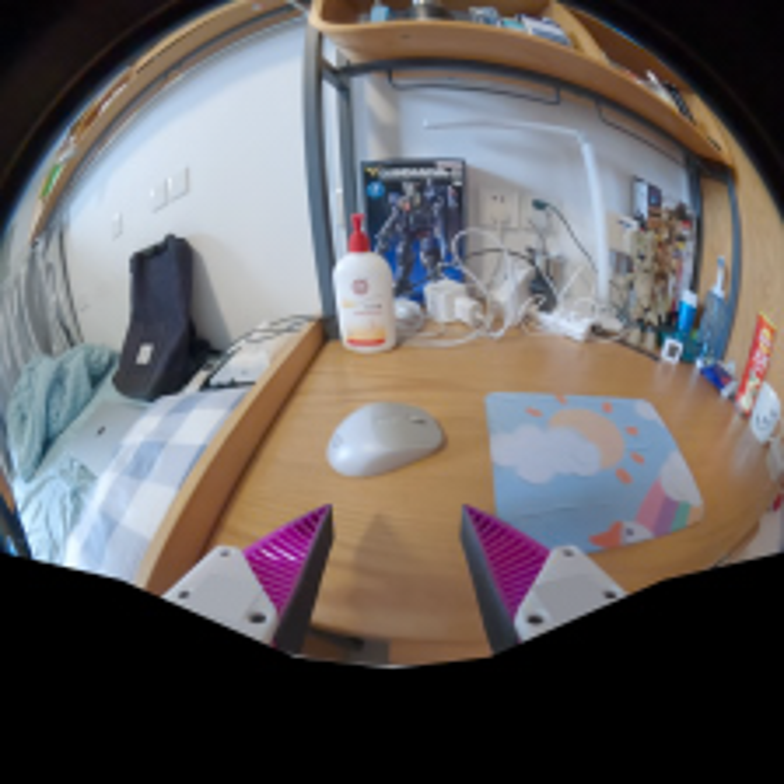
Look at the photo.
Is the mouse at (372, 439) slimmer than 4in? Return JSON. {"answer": true}
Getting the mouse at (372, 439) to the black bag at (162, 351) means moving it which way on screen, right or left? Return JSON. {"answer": "left"}
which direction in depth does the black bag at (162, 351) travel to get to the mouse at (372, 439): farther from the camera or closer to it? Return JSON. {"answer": "closer"}
